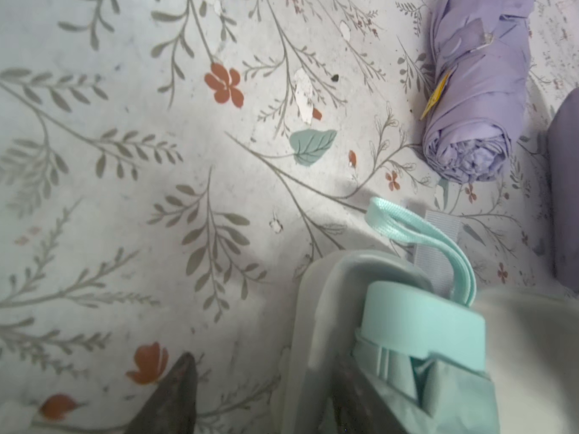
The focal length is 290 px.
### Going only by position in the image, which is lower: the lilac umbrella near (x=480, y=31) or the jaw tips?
In the image, the jaw tips appear lower than the lilac umbrella near (x=480, y=31).

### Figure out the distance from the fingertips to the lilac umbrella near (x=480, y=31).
Looks like 20.8 cm.

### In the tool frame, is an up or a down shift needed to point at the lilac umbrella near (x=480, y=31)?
It's up in the gripper's frame.

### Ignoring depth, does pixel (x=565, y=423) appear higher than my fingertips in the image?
No.

